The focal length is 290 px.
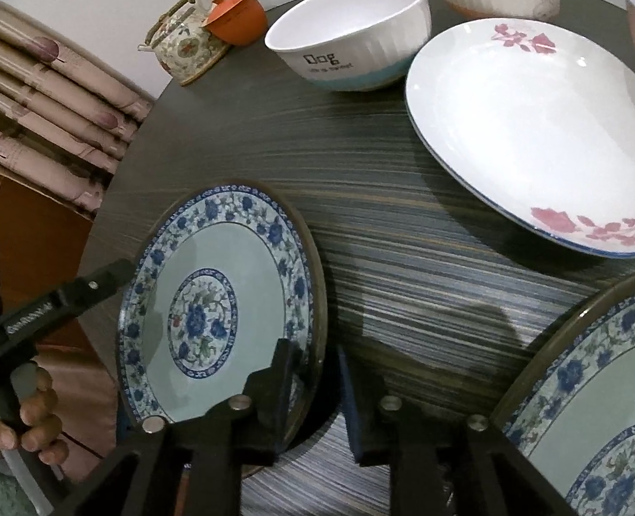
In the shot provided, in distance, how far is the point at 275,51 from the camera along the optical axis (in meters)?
0.143

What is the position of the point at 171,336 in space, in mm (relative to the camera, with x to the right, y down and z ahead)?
(-107, 56, 186)

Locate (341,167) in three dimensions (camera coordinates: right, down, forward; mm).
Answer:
(14, -55, 167)

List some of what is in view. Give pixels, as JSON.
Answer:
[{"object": "pink-flowered white plate", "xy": [544, 135]}]

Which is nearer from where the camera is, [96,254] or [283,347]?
[283,347]

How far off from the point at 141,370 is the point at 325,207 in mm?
188

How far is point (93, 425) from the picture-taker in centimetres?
74.8

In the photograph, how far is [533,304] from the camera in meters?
0.097

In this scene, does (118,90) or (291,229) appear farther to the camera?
(118,90)

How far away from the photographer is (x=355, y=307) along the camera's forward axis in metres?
0.136

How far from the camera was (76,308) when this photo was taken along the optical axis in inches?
5.25

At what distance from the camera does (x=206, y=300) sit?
178 mm

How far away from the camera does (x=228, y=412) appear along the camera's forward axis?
6.9 cm

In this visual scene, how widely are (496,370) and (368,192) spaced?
0.110 m

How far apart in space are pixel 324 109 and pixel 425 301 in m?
0.153

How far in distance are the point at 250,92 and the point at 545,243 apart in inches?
11.19

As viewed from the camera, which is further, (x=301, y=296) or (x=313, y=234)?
(x=313, y=234)

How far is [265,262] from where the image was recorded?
0.523 ft
